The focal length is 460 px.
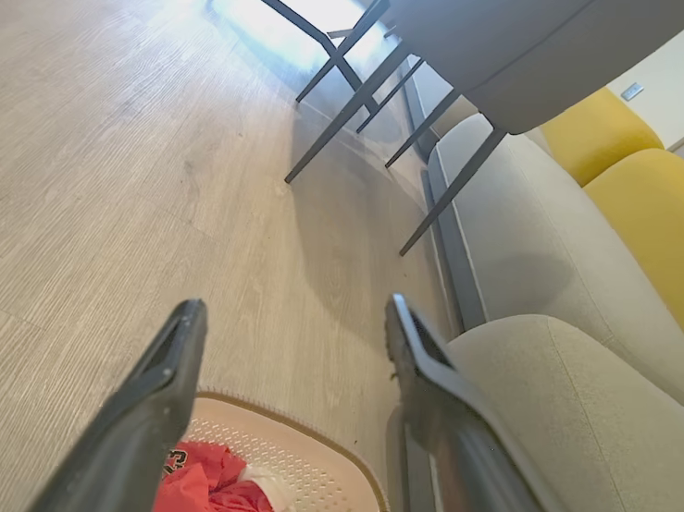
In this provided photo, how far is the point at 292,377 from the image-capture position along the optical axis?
74.0 centimetres

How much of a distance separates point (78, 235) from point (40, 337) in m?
0.180

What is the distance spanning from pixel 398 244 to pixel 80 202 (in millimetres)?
832

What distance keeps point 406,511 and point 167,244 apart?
1.904ft

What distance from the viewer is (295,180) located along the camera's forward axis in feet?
3.740

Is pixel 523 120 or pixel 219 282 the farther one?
pixel 523 120

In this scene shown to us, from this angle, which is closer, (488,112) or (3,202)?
(3,202)

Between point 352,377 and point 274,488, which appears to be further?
point 352,377

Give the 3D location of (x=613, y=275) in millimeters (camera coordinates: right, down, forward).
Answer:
(633, 46, 1096)

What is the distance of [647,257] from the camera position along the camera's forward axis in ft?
5.373

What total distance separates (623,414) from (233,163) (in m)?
0.844

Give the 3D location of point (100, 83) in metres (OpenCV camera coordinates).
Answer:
(-0.494, -0.354, 0.873)

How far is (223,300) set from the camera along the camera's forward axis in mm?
742

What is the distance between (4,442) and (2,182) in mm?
376

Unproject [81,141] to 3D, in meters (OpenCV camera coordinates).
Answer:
(-0.457, -0.202, 0.750)

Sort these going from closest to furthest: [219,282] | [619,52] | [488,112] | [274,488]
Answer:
[274,488]
[219,282]
[619,52]
[488,112]

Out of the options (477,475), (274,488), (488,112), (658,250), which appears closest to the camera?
(477,475)

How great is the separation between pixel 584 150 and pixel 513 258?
1.212m

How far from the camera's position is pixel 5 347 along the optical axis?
1.588ft

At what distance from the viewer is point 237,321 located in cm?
73.4

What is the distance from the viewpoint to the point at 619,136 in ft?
6.527

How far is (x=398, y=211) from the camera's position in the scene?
141.9 cm

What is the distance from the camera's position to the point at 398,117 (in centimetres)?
199.3
